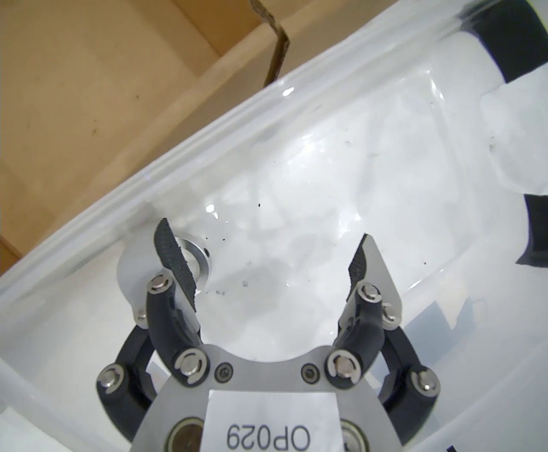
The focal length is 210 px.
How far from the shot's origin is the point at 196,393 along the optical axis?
5.3cm

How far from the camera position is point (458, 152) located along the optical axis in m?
0.164

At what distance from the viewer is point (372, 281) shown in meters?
0.091

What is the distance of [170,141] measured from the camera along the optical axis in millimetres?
79

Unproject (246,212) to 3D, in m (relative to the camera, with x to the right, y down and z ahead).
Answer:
(-0.014, -0.013, 0.146)

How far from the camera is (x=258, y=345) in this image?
174 mm

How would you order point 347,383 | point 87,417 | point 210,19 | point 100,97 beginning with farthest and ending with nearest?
point 87,417
point 100,97
point 210,19
point 347,383

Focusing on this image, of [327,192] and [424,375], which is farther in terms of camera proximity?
[327,192]

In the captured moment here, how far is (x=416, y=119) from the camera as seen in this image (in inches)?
5.93

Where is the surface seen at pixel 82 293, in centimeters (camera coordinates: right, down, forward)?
(-13.7, 4.7, 14.5)

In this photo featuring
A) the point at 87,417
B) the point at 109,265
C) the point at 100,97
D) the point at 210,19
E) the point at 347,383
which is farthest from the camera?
the point at 87,417

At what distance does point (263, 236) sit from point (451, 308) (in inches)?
8.67

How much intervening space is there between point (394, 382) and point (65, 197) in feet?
0.679

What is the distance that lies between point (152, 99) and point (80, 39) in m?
0.058

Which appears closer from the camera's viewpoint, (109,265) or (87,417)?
(109,265)

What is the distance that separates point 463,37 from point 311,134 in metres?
0.155

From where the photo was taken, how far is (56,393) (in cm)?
16.0

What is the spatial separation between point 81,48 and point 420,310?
34.3 cm

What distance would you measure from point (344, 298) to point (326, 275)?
0.098 feet

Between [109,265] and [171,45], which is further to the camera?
[109,265]

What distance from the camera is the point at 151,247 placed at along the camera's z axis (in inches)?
3.65

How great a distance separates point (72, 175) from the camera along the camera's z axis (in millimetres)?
130

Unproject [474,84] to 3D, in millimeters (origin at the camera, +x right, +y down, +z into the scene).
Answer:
(174, -123, 152)
